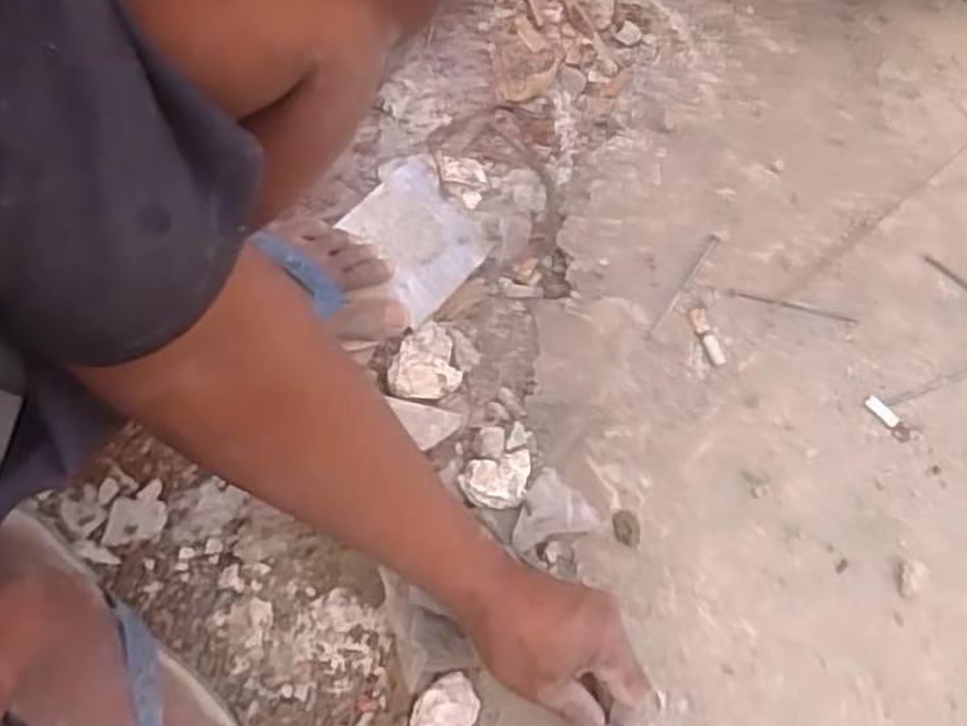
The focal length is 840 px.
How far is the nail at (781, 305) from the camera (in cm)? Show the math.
Endpoints: (723, 292), (857, 322)
True size: about 10.8 cm
Size in the image = sqrt((857 - 723)^2 + (322 - 292)^2) = 137 px
Distance = focal length * true size / size in the image = 840 * 10.8 / 137 = 66.2 cm
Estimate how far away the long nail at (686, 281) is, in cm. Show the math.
Endpoints: (716, 234), (645, 336)
True size: about 9.6 cm
Size in the image = sqrt((716 - 645)^2 + (336 - 234)^2) = 124 px
Distance = focal length * true size / size in the image = 840 * 9.6 / 124 = 65.0 cm
